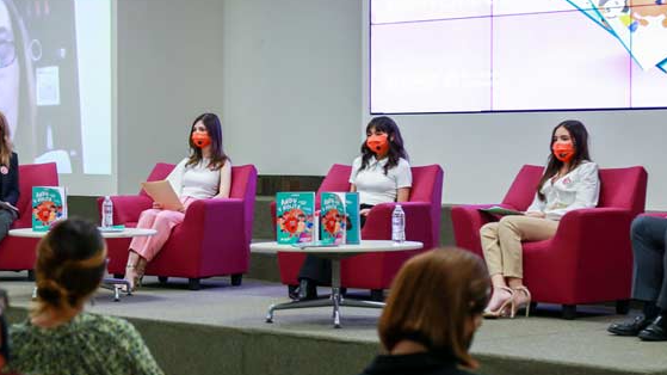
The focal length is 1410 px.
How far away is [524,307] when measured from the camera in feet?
23.0

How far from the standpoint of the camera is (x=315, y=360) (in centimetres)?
600

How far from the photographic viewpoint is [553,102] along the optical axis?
8.27 meters

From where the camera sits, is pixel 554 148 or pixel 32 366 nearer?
pixel 32 366

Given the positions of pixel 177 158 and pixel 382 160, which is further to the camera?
pixel 177 158

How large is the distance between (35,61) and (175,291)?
9.57 ft

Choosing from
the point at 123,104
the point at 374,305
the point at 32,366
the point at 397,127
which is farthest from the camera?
the point at 123,104

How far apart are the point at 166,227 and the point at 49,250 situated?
17.1 feet

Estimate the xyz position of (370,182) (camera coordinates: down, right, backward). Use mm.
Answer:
(-29, 202, -7726)

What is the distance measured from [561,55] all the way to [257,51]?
286cm

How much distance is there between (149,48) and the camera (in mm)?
9934

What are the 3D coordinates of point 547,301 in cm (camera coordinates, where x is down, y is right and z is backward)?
(55, 102, -681)

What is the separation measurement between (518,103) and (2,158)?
3.14 meters

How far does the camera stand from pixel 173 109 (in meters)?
10.1

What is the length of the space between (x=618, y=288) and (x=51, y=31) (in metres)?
4.99

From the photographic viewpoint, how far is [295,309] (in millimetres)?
7113

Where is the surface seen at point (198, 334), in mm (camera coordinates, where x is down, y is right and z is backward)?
(672, -615, -6416)

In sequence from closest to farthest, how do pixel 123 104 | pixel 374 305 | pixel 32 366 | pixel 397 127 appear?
pixel 32 366, pixel 374 305, pixel 397 127, pixel 123 104

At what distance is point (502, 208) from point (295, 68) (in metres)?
3.44

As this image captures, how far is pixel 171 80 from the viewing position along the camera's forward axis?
1011 centimetres

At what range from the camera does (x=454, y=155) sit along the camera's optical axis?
28.8ft

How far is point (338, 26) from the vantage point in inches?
389

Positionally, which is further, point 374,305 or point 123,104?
point 123,104
